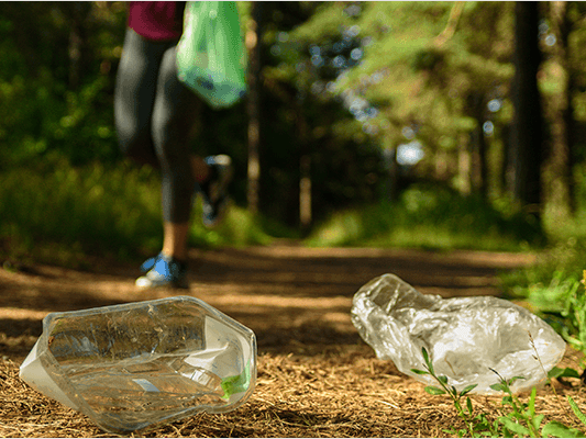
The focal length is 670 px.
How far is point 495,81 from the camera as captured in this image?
14249mm

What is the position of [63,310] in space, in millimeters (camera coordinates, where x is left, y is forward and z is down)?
(859, 2392, 341)

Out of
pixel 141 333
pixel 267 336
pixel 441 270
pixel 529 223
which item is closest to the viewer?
pixel 141 333

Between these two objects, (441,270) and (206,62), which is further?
(441,270)

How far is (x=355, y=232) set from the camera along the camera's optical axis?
33.7 ft

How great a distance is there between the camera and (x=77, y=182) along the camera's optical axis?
563cm

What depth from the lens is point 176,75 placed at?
2.80 m

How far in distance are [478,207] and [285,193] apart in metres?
11.8

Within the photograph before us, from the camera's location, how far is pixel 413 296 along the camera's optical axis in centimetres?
197

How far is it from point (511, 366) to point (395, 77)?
1267 centimetres

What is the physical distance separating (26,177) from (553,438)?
488 cm

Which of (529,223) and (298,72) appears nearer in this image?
(529,223)

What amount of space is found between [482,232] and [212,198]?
5.70 m

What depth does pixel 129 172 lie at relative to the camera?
6.91 meters

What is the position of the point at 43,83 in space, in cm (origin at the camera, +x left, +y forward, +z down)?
(471, 1203, -258)

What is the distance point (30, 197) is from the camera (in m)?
4.67

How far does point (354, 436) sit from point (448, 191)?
1005 centimetres

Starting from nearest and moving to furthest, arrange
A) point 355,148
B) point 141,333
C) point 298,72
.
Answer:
point 141,333 → point 298,72 → point 355,148

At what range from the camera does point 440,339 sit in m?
1.73

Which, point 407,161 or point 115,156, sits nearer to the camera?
point 115,156

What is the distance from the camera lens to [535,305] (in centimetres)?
248

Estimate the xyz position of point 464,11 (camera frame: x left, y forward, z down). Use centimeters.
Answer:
(-264, 1115, -330)

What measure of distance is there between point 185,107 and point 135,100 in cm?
26
